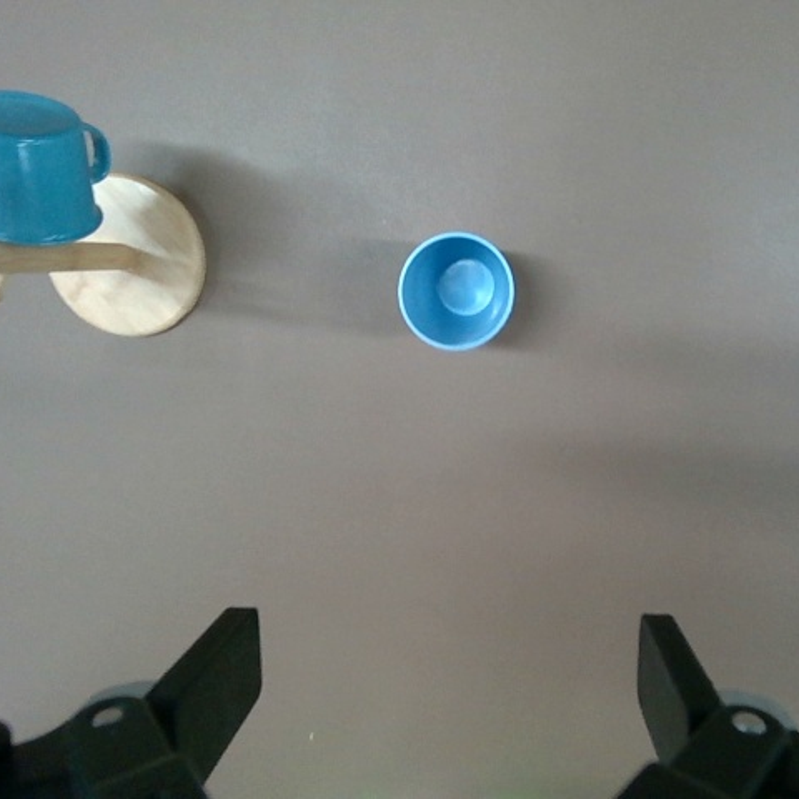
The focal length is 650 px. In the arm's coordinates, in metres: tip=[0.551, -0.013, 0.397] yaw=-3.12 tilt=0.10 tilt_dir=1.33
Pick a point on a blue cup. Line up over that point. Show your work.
Blue cup: pixel (456, 292)
Where the gripper would land: (490, 395)
Offset right in the image ≈ -0.026 m
Offset up in the image ≈ 0.089 m
Image right, in the arm's axes = (cos(yaw), sin(yaw)) = (cos(-3.12), sin(-3.12)) = (-1.000, -0.022)
Image up, in the arm's axes = (-sin(yaw), cos(yaw)) = (0.022, -1.000)
Move = offset right × image right + offset up × image up = -0.026 × (-1.000, -0.022) + 0.089 × (0.022, -1.000) = (0.028, -0.088) m
New position = tip + move = (0.551, -0.013) + (0.028, -0.088) = (0.579, -0.101) m
Distance to move = √(0.028² + (-0.088)²) = 0.092 m
Lined up before moving (within 0.02 m)? 0.092 ≥ 0.02, so no
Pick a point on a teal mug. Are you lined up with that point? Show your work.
Teal mug: pixel (25, 162)
Where the gripper would land: (490, 395)
Offset right in the image ≈ -0.260 m
Offset up in the image ≈ 0.170 m
Image right, in the arm's axes = (cos(yaw), sin(yaw)) = (cos(-3.12), sin(-3.12)) = (-1.000, -0.022)
Image up, in the arm's axes = (-sin(yaw), cos(yaw)) = (0.022, -1.000)
Move = offset right × image right + offset up × image up = -0.260 × (-1.000, -0.022) + 0.170 × (0.022, -1.000) = (0.264, -0.164) m
New position = tip + move = (0.551, -0.013) + (0.264, -0.164) = (0.815, -0.177) m
Distance to move = √(0.264² + (-0.164)²) = 0.311 m
Lined up (within 0.02 m)? 0.311 ≥ 0.02, so no
